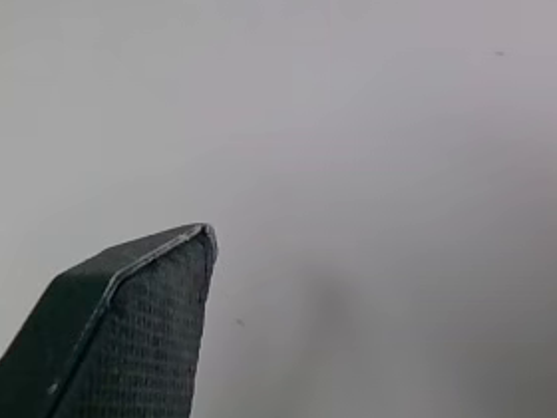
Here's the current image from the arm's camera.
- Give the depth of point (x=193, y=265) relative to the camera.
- 9.7 centimeters
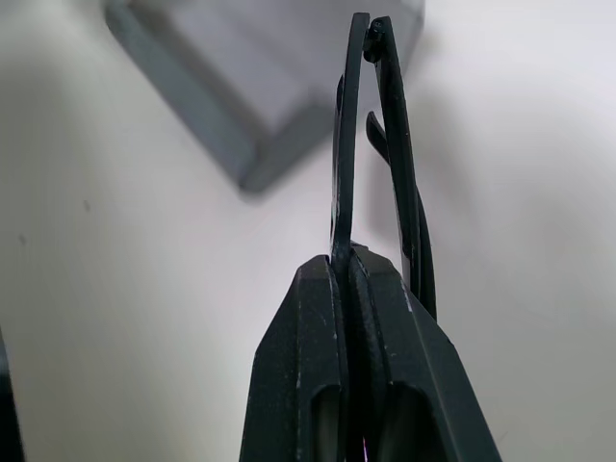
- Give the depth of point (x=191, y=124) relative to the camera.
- 21.3 centimeters
